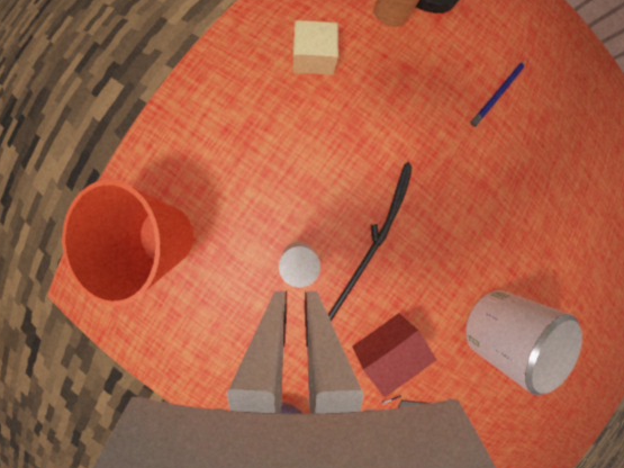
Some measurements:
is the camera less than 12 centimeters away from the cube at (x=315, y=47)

no

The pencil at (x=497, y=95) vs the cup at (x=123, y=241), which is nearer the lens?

the cup

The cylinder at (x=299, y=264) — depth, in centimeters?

approx. 21.8 centimeters

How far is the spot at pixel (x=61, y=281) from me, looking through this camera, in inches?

approx. 10.1 inches

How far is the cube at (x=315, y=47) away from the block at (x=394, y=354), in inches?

approx. 10.4 inches

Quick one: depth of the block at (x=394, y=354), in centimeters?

approx. 22.9 centimeters

